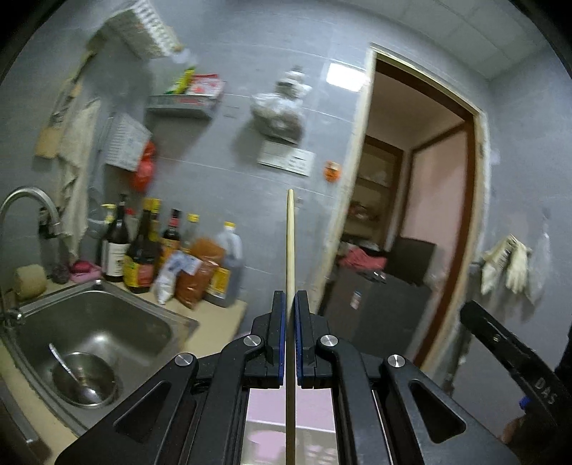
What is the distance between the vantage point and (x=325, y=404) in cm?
32.1

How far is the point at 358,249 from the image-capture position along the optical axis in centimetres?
187.2

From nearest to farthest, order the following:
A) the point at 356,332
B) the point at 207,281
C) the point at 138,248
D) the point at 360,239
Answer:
the point at 138,248 → the point at 207,281 → the point at 356,332 → the point at 360,239

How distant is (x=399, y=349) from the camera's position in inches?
46.62

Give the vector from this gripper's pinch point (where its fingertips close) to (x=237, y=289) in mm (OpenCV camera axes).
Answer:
(-164, 127, 579)

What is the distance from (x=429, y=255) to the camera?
1.18 meters

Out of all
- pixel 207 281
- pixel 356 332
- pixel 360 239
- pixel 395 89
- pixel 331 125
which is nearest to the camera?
pixel 207 281

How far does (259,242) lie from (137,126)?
568 mm

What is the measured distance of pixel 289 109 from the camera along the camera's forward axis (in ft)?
1.98

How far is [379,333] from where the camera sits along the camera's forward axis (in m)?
1.15

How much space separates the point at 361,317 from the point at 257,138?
1.03m

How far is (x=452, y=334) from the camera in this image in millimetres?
763

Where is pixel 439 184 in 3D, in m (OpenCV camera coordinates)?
(1.142, -0.426, 1.318)

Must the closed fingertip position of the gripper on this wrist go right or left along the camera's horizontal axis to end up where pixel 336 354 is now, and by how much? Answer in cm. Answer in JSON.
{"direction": "right", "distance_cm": 1.8}

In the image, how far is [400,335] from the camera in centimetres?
117.6

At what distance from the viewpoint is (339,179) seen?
716 millimetres

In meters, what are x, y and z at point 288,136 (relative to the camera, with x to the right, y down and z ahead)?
(0.004, -0.340, 0.657)

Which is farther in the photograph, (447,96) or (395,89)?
(395,89)

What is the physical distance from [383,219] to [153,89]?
2069 mm

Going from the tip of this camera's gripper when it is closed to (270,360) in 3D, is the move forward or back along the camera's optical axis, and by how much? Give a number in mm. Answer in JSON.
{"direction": "back", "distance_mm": 58}

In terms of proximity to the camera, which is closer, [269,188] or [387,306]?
[269,188]

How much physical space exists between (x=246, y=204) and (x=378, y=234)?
1670mm

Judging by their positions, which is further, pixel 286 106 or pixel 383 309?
pixel 383 309

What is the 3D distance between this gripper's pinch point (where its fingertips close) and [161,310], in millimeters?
504

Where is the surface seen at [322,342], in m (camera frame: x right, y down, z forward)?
(0.013, 0.038, 0.076)

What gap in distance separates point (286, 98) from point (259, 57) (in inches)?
11.99

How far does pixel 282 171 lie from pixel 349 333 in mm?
995
